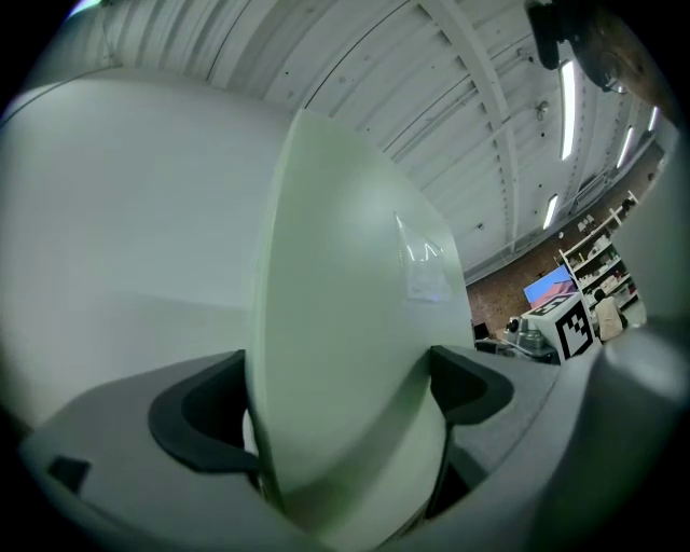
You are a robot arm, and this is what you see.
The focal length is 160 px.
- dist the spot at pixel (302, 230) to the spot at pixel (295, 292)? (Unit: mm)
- 38 millimeters
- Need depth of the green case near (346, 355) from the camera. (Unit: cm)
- 8.4 centimeters
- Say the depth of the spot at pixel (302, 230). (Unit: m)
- 0.093 meters
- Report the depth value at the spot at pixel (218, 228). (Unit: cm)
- 24.3 centimeters
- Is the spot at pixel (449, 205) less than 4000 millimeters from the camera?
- Yes
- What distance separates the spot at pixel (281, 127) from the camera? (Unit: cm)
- 66.4 centimeters
